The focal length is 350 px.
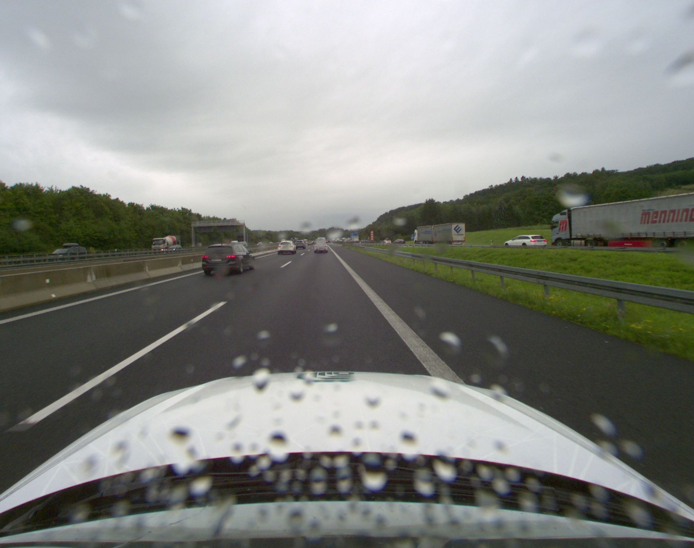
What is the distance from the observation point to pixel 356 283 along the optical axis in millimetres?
12511

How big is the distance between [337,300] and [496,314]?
3637mm

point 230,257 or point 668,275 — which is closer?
point 668,275

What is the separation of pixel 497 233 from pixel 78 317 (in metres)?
73.6

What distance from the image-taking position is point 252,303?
856 centimetres

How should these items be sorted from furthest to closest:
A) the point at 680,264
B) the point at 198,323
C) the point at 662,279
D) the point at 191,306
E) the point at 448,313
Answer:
the point at 680,264
the point at 662,279
the point at 191,306
the point at 448,313
the point at 198,323

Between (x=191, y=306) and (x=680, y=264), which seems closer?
(x=191, y=306)

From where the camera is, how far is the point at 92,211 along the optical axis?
68.8 metres

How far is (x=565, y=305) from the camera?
24.5 feet

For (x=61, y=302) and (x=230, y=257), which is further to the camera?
(x=230, y=257)

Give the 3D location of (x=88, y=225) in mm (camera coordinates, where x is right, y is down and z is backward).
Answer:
(-48434, -8873, -61306)

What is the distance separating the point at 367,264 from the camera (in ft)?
72.1

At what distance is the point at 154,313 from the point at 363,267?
540 inches

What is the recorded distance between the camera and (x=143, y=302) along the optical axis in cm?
874

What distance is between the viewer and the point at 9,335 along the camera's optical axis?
5.68m

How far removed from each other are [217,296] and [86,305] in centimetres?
317

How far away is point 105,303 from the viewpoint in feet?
28.0

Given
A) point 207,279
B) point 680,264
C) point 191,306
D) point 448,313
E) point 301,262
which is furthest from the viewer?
point 301,262

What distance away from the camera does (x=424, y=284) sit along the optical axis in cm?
1246

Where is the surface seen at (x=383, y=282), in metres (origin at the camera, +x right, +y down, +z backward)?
(1.27, 0.26, -13.01)

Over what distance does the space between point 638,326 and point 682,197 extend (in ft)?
93.1

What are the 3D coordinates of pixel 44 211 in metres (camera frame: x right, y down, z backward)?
(-51.41, -10.28, -54.87)

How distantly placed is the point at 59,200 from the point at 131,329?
78786 millimetres
